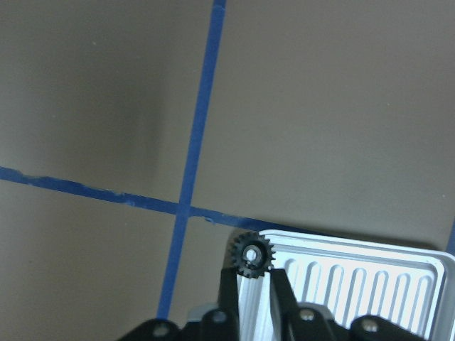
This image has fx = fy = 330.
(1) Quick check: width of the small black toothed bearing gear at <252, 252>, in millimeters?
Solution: 22 mm
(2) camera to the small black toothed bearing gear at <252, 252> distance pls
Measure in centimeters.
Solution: 17.0 cm
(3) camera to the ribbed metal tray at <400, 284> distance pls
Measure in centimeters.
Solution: 29.0 cm
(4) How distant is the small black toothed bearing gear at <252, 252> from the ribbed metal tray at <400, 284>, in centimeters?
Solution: 19.3 cm
